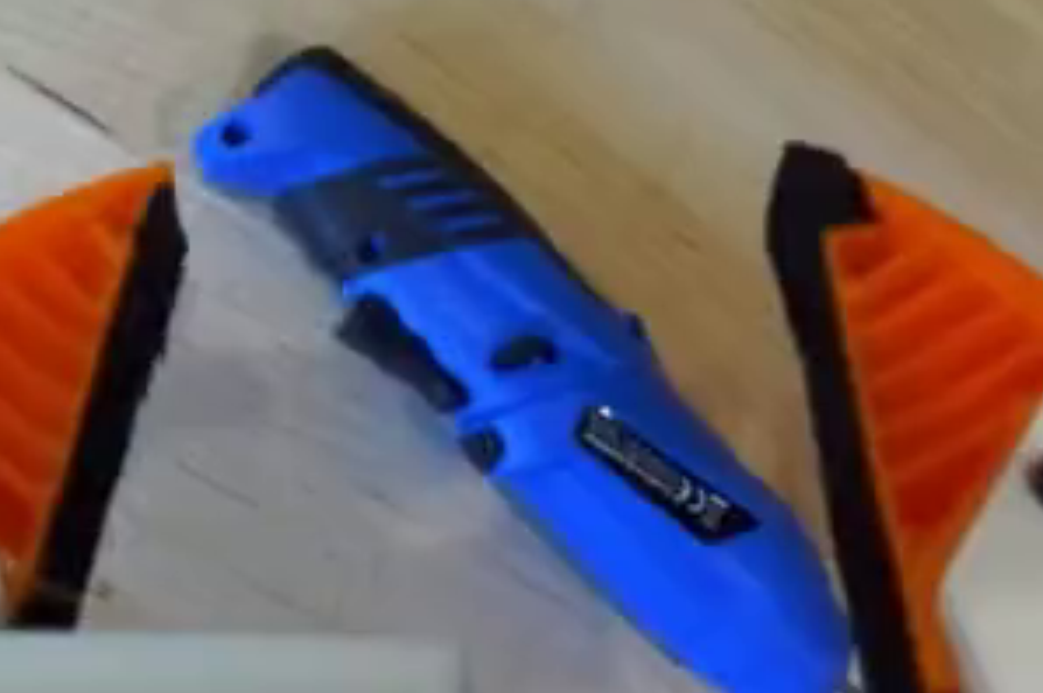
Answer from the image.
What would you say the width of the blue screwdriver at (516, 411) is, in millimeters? 52 millimeters
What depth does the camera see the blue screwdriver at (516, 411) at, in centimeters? 30.2 centimeters
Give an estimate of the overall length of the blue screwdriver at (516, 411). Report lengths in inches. 7.8 inches
